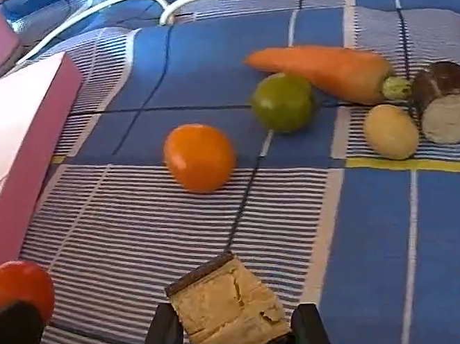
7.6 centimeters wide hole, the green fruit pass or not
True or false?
true
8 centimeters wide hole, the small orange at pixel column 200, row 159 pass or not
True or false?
true
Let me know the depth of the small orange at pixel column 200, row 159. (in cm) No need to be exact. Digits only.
20
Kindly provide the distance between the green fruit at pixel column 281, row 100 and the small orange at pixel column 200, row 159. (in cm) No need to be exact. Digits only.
5
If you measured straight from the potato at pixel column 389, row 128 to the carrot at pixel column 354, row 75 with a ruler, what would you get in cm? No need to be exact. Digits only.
4
